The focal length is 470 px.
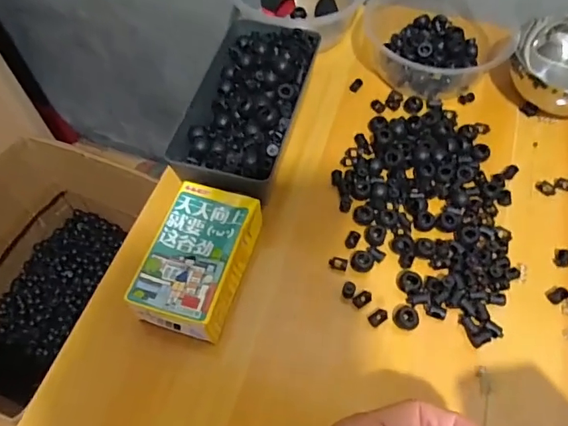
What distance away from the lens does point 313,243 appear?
39.3 centimetres

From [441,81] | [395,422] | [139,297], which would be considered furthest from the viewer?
[441,81]

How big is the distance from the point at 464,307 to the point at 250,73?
0.272 m

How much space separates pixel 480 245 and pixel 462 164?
0.264ft

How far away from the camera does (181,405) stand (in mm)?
327

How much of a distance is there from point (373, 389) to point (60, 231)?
784mm

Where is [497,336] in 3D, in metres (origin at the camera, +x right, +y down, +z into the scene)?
(0.155, 0.090, 0.345)

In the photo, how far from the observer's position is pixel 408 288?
1.195 feet

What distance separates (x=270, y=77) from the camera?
16.58 inches

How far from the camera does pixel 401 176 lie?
41.3 cm

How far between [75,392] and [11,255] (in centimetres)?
62.4

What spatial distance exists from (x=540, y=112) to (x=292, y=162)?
0.817 feet

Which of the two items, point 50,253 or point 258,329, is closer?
point 258,329

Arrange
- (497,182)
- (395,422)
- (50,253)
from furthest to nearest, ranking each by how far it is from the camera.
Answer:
(50,253) > (497,182) > (395,422)

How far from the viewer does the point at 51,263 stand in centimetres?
87.7

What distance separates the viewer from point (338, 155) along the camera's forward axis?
0.437 m

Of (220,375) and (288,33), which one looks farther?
(288,33)

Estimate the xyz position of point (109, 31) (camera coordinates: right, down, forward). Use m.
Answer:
(-0.290, -0.301, 0.785)

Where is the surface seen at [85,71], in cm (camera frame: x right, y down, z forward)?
(-37.6, -26.8, 89.9)

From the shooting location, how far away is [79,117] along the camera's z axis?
104.8cm

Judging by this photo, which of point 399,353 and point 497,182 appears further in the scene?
point 497,182

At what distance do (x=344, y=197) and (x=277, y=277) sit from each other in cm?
9.2

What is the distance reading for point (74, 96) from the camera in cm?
97.9
